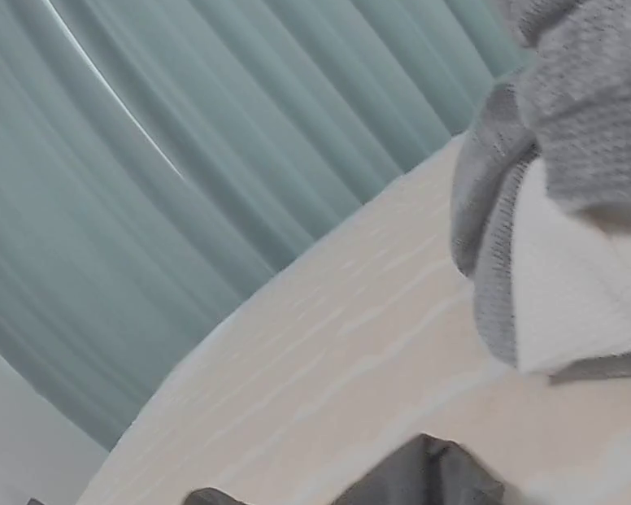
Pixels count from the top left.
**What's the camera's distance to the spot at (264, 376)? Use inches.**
17.0 inches

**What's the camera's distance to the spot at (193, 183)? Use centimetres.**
156.0 centimetres

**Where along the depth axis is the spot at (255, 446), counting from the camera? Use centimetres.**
29.4 centimetres

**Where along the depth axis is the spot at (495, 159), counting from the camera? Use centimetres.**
18.8 centimetres

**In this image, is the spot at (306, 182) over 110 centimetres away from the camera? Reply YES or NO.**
YES

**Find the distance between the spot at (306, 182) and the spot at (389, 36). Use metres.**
0.516 metres

